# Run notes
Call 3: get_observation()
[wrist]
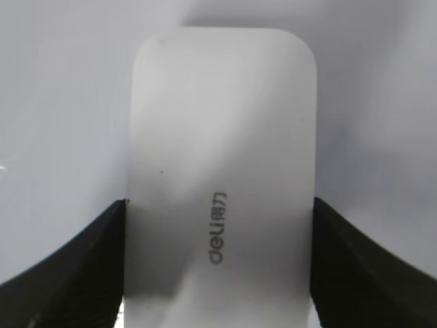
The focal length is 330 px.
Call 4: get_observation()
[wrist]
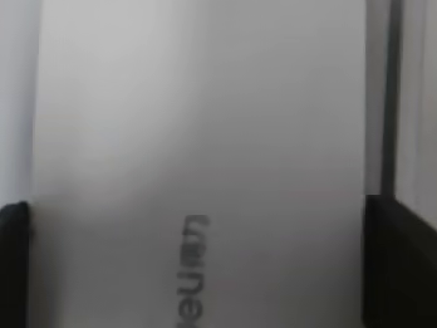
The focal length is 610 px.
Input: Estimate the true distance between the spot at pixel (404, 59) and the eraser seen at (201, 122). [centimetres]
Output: About 6.2 cm.
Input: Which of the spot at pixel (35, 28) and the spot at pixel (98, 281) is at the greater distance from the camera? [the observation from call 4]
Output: The spot at pixel (35, 28).
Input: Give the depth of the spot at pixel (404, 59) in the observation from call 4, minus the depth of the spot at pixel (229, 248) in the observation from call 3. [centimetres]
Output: 3.9 cm.
